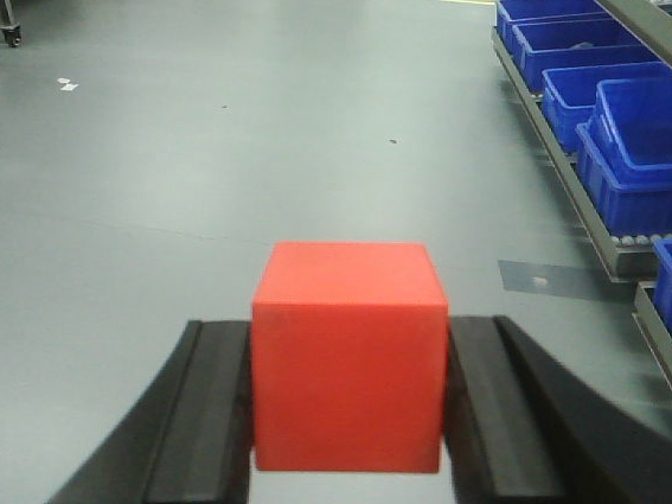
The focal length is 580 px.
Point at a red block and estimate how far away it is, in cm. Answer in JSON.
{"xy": [350, 323], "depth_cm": 9.9}
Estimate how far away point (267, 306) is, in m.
0.100
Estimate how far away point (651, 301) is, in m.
1.272
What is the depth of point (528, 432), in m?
0.088
